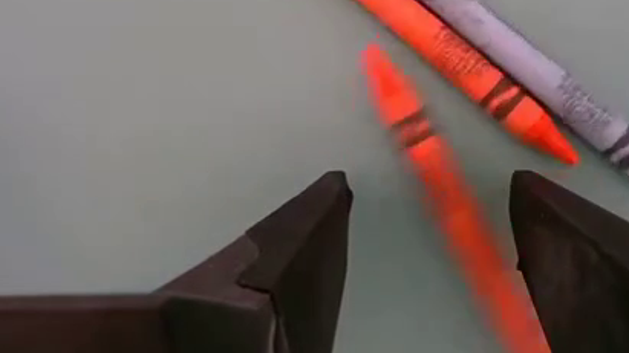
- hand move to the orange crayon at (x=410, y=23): 0.4 cm left, then 3.7 cm up, then 0.8 cm forward
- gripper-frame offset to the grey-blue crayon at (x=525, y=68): 1.9 cm right, then 2.9 cm up, then 0.2 cm forward
